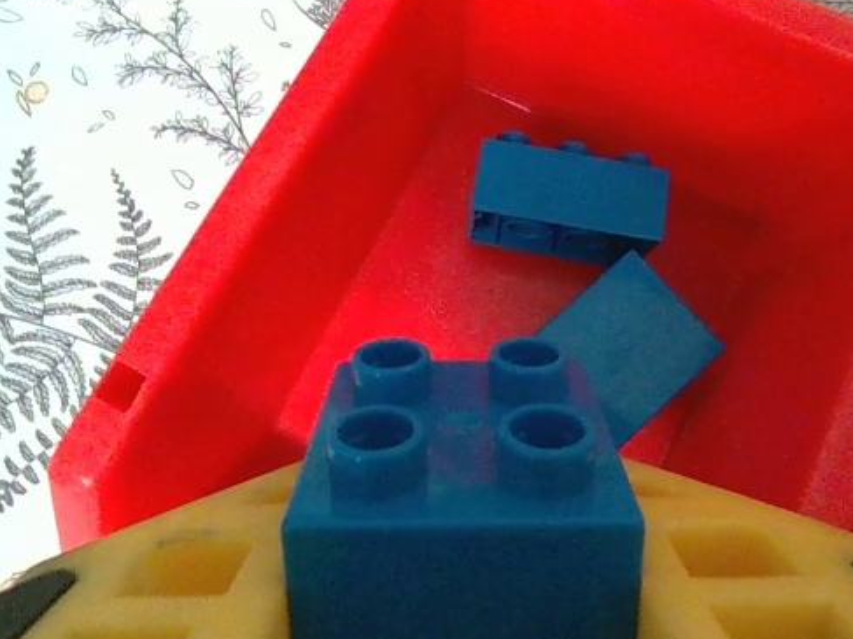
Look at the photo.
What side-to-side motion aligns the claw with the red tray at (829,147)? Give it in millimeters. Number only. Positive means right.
+84
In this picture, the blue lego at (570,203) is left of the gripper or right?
right
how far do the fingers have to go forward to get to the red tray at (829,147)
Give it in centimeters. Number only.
7.5
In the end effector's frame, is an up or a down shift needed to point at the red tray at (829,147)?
up
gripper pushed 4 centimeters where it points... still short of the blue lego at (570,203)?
Yes.
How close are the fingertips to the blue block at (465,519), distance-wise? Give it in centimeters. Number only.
3.1
